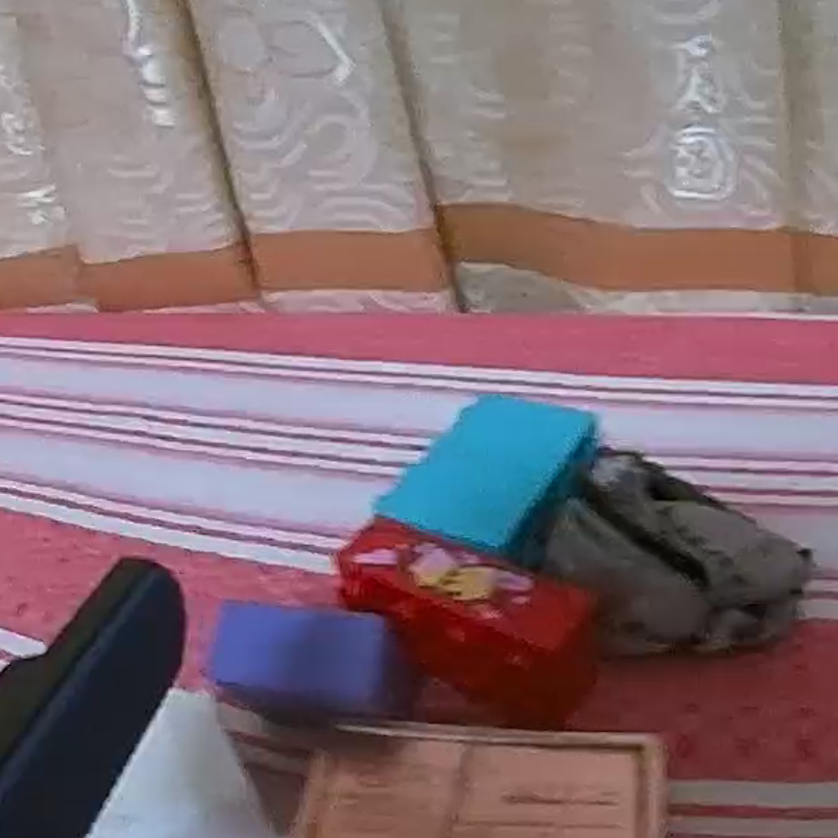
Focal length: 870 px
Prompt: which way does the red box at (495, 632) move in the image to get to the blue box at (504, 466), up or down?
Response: up

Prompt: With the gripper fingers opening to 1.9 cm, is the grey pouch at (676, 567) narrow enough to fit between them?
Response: no

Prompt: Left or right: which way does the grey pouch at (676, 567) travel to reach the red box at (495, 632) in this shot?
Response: left

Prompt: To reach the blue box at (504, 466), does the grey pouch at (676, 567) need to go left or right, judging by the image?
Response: left

